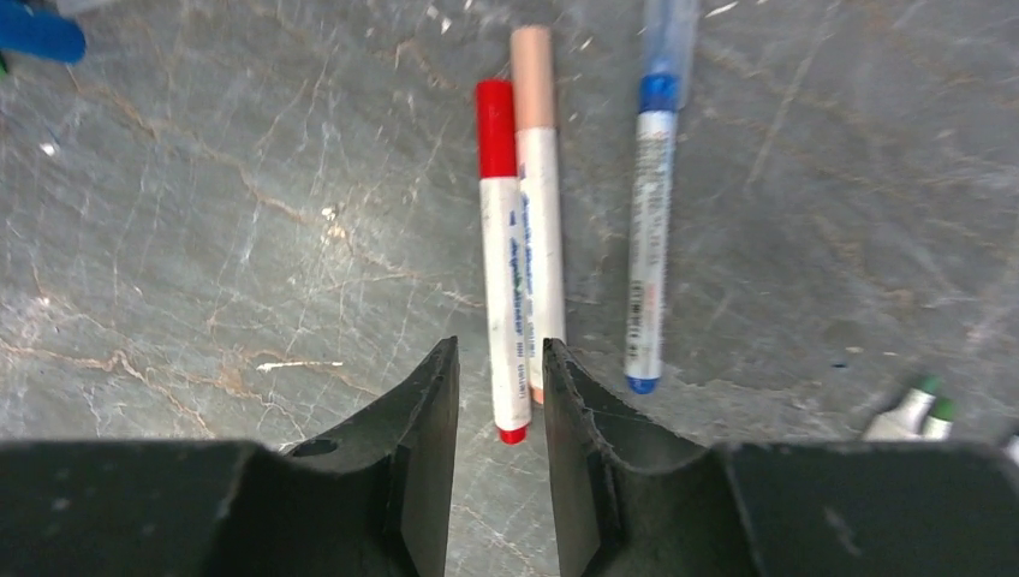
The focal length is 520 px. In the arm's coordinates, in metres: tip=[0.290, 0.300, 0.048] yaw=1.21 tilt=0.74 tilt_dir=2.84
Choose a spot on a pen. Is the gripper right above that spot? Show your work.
Pen: pixel (493, 93)
Spot straight below the gripper: (507, 327)
Gap right in the picture ~ -0.004 m
Gap up in the picture ~ 0.076 m
Picture right, in the arm's axes = (cos(yaw), sin(yaw)) = (cos(1.21), sin(1.21)) = (0.353, 0.936)
Picture up, in the arm's axes = (-sin(yaw), cos(yaw)) = (-0.936, 0.353)
Move = gap right * picture right + gap up * picture up = -0.004 * (0.353, 0.936) + 0.076 * (-0.936, 0.353) = (-0.073, 0.023) m
New position = tip + move = (0.290, 0.300) + (-0.073, 0.023) = (0.217, 0.323) m
Distance to move = sqrt((-0.073)**2 + 0.023**2) = 0.077 m
Lined up (within 0.02 m)? 0.077 >= 0.02, so no
